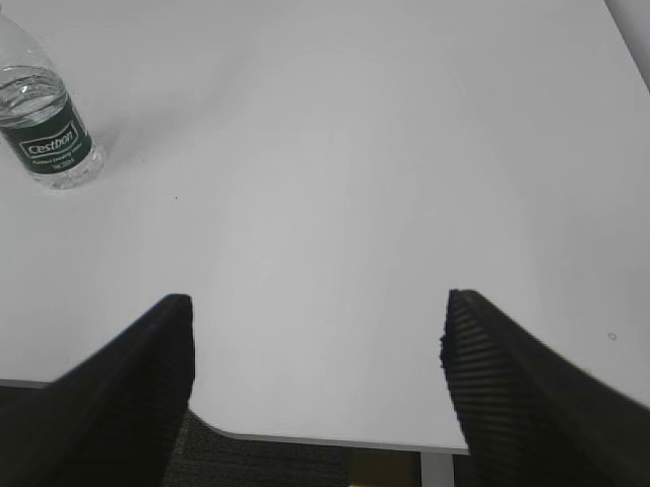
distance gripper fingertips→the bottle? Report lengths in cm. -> 35.1 centimeters
